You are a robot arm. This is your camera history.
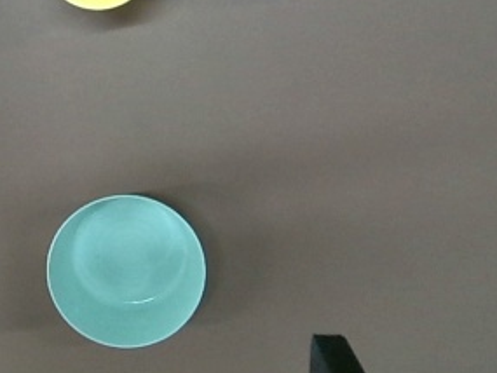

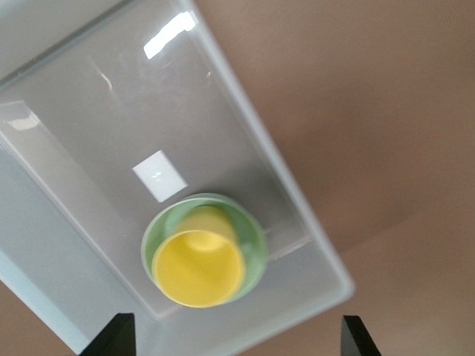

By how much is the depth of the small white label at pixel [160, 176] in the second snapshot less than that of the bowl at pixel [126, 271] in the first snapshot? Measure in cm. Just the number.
19.4

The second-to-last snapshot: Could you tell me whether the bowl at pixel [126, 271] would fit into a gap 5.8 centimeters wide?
No

